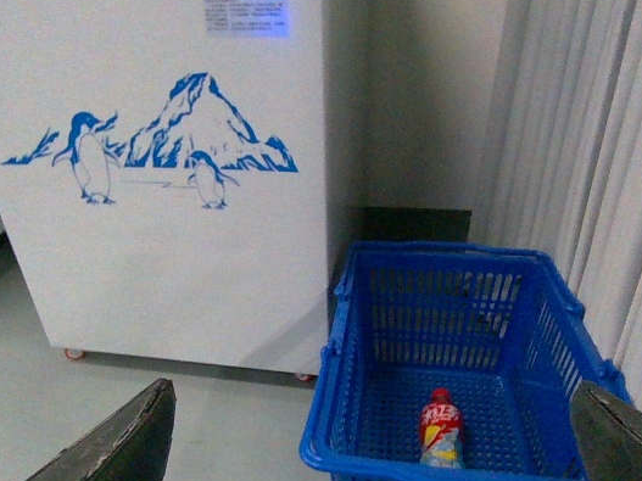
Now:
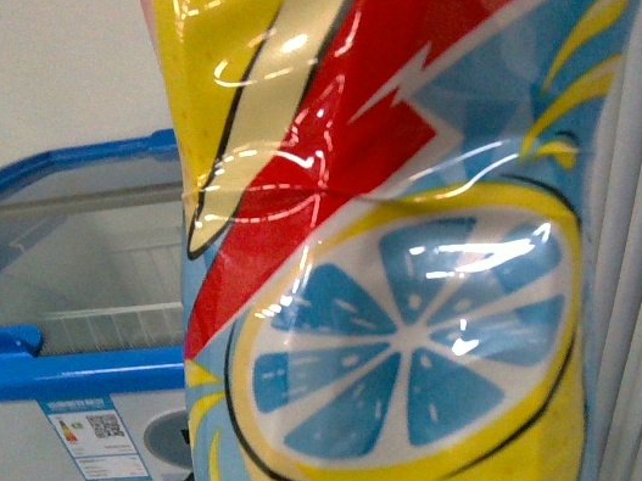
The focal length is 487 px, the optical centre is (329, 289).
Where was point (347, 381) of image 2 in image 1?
out of view
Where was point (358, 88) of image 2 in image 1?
out of view
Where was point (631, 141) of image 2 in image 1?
out of view
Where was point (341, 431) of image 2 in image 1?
out of view
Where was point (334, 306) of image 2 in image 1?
out of view
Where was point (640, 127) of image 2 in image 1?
out of view
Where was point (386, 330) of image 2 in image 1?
out of view
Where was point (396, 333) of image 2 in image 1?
out of view
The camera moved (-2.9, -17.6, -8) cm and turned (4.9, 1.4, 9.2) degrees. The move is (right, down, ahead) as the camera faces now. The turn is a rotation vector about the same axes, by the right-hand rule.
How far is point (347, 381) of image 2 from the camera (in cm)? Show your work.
Same point in image 1: out of view, so can't triangulate
Depth by eye ≈ 6.0 cm
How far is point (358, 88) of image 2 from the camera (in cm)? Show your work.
Same point in image 1: out of view, so can't triangulate
Depth by eye ≈ 5.9 cm
